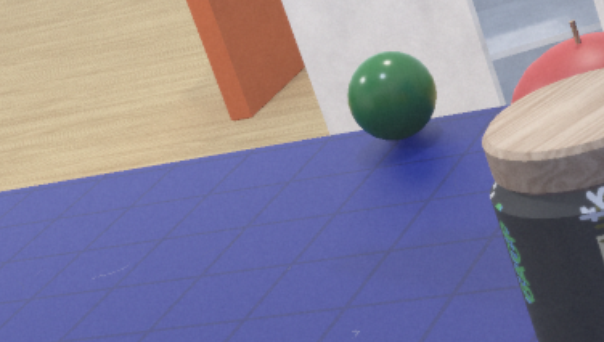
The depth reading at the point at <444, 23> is 240.9 centimeters.
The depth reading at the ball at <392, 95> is 93.0 centimeters.
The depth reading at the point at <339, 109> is 257.5 centimeters.
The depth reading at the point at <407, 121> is 93.6 centimeters.
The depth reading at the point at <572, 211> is 53.3 centimeters.
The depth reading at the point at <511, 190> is 54.8 centimeters.
